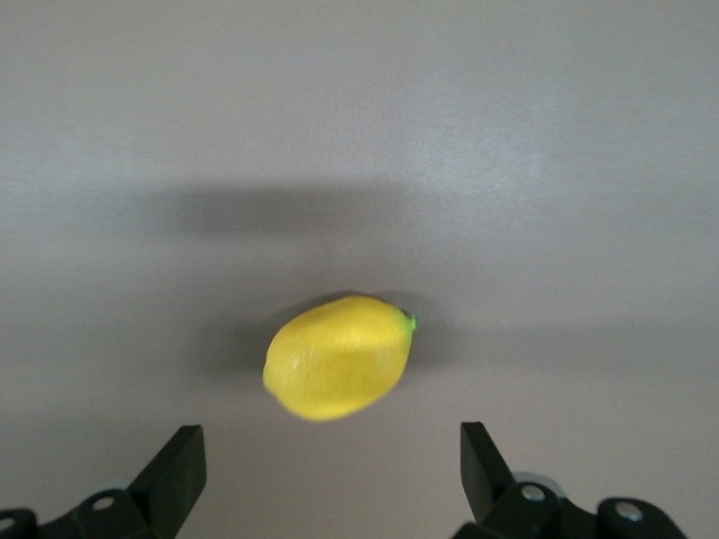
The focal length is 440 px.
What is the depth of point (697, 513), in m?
0.295
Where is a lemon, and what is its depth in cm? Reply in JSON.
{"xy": [338, 356], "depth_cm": 23.5}
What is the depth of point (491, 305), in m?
0.275
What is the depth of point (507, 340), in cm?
27.9
